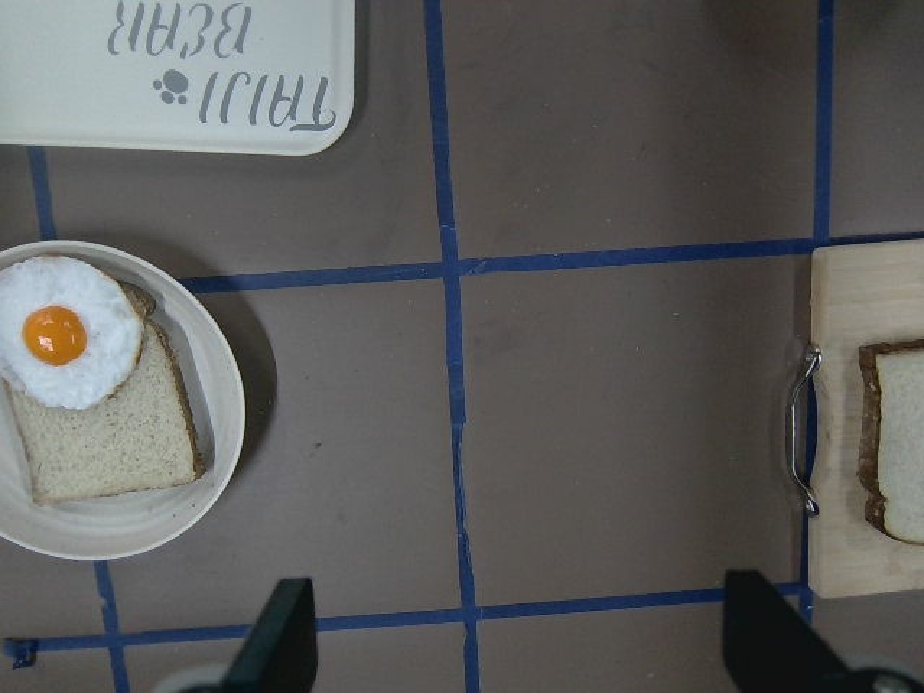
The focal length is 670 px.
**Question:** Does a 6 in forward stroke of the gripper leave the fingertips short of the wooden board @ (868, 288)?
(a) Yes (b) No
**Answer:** a

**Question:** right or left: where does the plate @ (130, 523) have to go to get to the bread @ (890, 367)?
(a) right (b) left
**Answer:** a

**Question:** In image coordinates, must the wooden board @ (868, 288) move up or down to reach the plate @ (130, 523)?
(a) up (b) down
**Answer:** b

